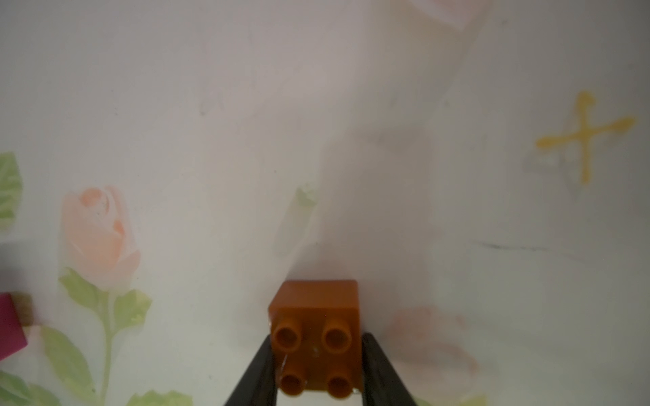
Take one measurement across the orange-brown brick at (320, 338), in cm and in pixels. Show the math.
True size: about 3.0 cm
Edges: (271, 340), (360, 338)
Size in pixels = sqrt((360 - 271)^2 + (340 - 338)^2) = 89 px
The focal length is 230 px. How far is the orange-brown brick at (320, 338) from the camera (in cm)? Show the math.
Depth = focal length * true size / size in pixels = 230 * 3.0 / 89 = 7.8 cm
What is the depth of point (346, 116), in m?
0.09
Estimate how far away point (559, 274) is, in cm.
8.2
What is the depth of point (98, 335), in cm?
12.4
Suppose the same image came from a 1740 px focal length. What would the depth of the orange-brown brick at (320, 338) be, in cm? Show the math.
Depth = focal length * true size / size in pixels = 1740 * 3.0 / 89 = 58.7 cm
